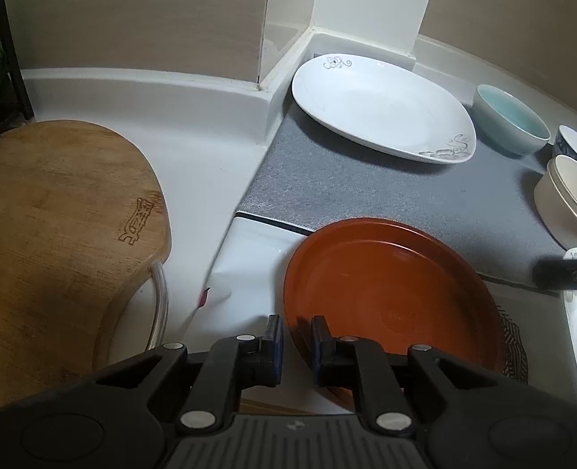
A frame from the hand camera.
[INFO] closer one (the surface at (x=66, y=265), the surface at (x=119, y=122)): the surface at (x=66, y=265)
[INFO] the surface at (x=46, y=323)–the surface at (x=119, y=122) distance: 226 mm
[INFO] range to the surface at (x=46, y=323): 156 mm
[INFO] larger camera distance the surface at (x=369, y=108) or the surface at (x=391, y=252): the surface at (x=369, y=108)
